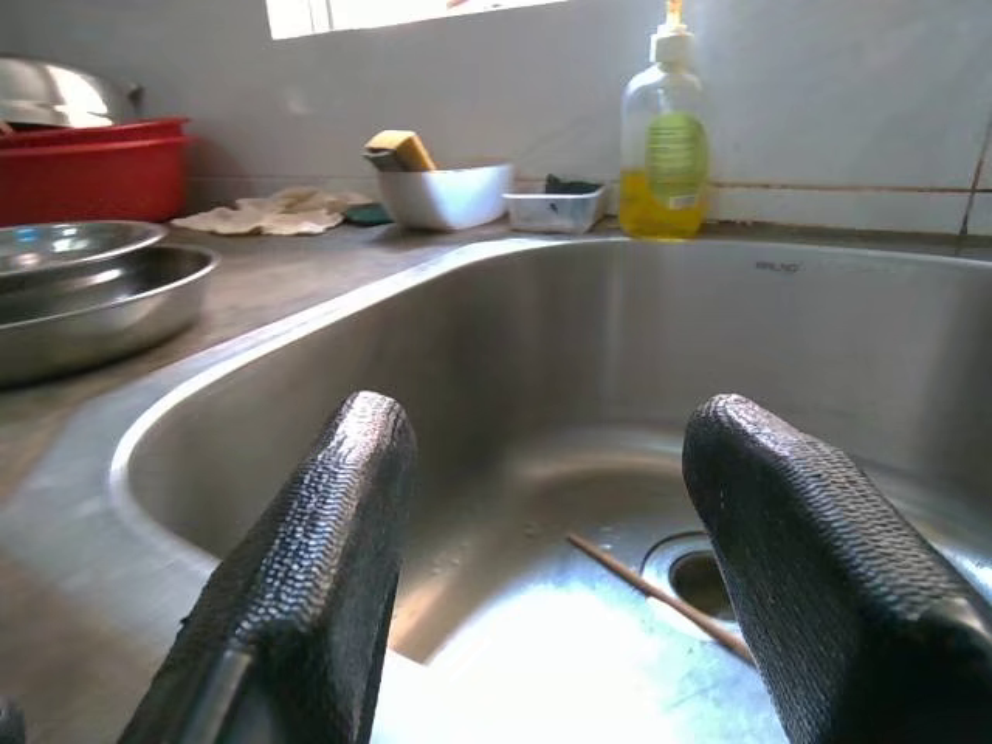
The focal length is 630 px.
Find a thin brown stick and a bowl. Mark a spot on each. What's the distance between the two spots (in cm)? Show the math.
Thin brown stick: pixel (586, 546), depth ≈ 46.0 cm
Bowl: pixel (462, 197), depth ≈ 53.5 cm
Difference across the image ≈ 29.0 cm
Depth difference = 53.5 − 46.0 = 7.5 cm
Distance = √(difference across the image² + depth difference²) = √(29.0² + 7.5²) = 30.0 cm
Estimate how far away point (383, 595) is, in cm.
7.6
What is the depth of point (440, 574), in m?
0.423
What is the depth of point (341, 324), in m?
0.353
